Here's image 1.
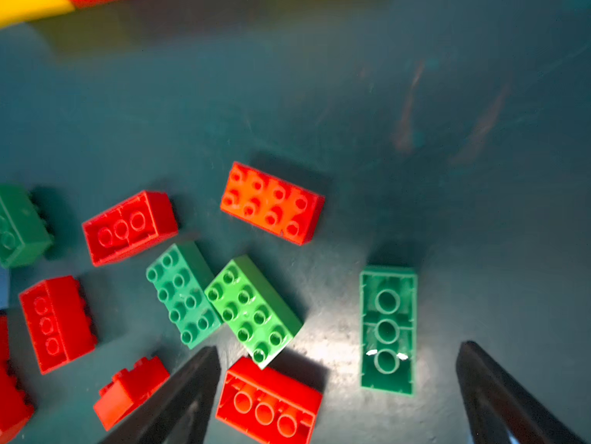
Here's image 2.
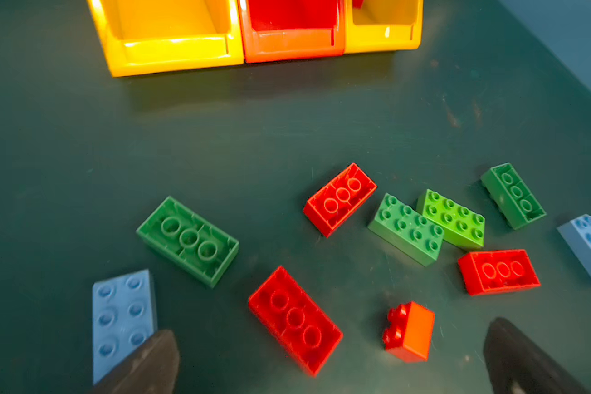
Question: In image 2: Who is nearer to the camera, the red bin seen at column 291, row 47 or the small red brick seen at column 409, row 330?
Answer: The small red brick

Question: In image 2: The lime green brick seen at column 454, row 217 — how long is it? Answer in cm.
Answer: 7.0 centimeters

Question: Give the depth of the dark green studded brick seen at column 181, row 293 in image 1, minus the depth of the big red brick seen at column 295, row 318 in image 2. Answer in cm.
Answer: -3.1 centimeters

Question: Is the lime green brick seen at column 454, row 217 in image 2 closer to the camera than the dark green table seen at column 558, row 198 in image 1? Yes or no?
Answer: No

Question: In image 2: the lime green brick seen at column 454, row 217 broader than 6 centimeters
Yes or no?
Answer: No

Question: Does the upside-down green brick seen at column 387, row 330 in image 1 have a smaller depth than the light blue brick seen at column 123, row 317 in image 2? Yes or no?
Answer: Yes

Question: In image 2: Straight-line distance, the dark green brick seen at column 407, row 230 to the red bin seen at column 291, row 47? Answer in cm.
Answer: 21.3 centimeters

